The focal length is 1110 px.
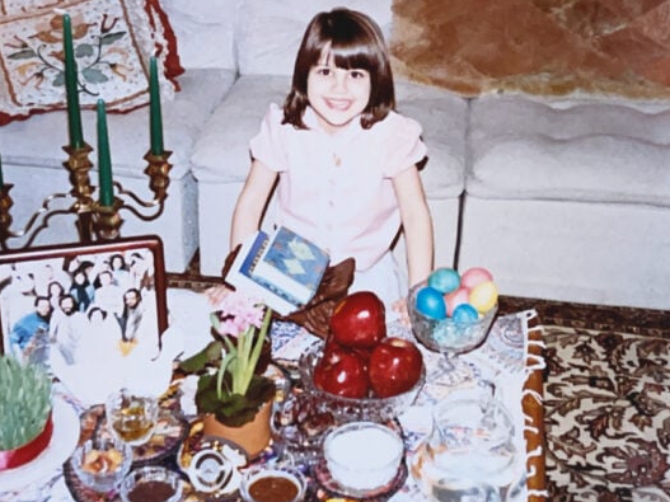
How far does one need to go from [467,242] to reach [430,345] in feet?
4.13

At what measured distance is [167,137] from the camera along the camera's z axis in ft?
10.5

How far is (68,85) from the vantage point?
1.68 m

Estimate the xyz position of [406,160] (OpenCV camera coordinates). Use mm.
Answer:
(154, -195, 2393)

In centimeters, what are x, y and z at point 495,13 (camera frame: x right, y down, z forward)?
(51, -75, 351)

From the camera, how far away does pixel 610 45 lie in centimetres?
347

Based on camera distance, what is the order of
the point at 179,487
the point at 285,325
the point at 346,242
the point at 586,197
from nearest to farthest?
the point at 179,487, the point at 285,325, the point at 346,242, the point at 586,197

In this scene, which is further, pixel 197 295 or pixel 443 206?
pixel 443 206

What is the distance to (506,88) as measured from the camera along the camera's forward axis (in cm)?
351

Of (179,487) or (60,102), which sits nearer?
(179,487)

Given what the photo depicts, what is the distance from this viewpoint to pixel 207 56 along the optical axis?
3679mm

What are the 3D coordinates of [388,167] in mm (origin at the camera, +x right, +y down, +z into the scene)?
(116, -182, 2405)

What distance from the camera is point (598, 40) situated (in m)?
3.48

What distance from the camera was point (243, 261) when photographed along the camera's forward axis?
77.7 inches

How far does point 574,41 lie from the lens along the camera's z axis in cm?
348

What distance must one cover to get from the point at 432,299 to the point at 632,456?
0.98 meters

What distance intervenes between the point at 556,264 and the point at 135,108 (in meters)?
1.33

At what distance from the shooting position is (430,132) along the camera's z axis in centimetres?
324

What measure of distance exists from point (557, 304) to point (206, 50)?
142cm

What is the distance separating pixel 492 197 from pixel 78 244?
1.50 metres

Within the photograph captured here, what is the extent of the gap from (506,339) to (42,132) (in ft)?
5.55

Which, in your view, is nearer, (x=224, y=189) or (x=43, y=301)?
(x=43, y=301)

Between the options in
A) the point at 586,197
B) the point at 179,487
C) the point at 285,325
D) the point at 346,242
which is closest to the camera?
the point at 179,487
